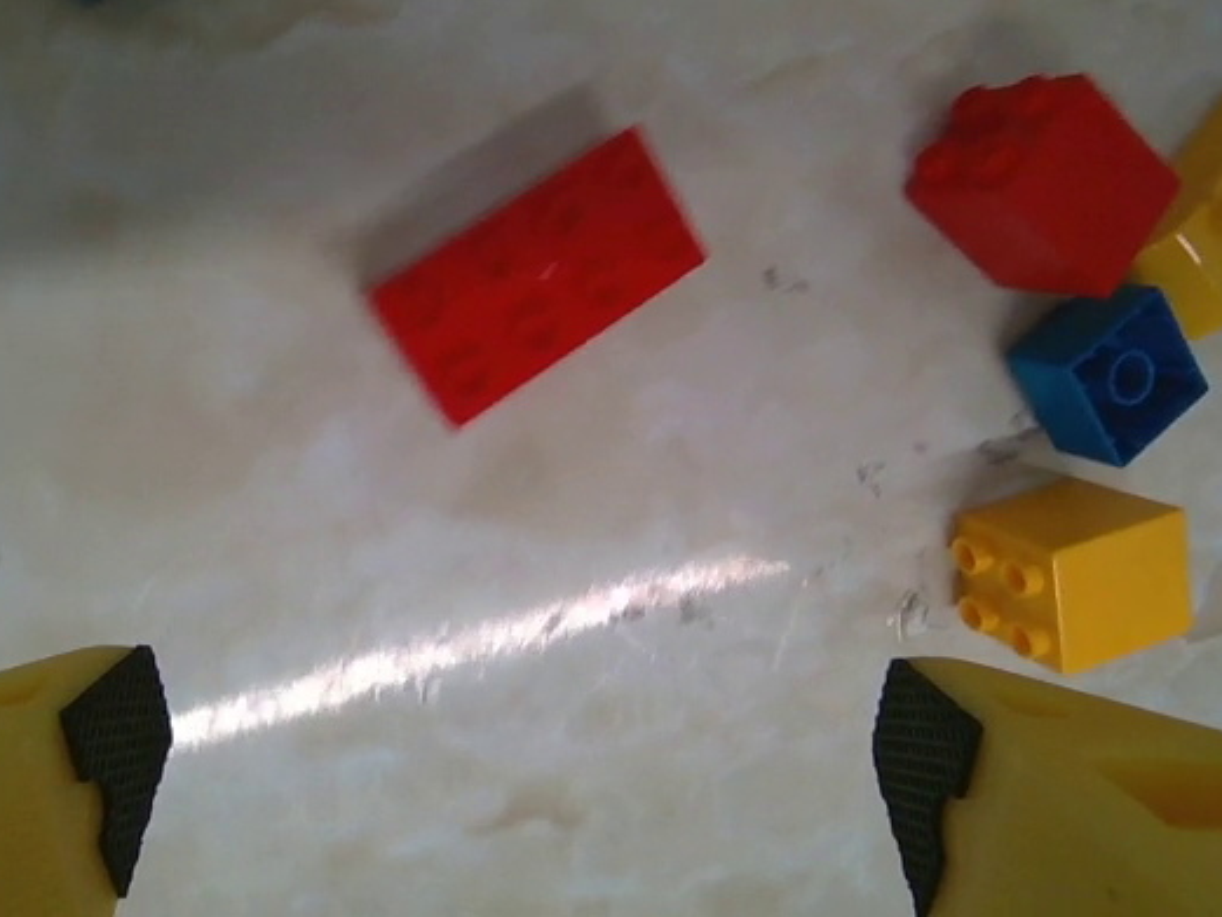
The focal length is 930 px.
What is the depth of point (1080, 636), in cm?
21.1
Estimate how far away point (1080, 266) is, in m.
0.198
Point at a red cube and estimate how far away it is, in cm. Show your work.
Location: (1037, 179)
Edges: (959, 98), (1130, 269)
Apparent span = sqrt((1130 - 959)^2 + (269 - 98)^2) = 242 px
True span ≈ 5.3 cm
Depth = focal length * true span / apparent span = 930 * 5.3 / 242 = 20.4 cm
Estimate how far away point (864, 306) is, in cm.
22.1
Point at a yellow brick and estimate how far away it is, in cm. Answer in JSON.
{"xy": [1070, 566], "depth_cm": 20.7}
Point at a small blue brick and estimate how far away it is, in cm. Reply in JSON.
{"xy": [1105, 371], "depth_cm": 21.5}
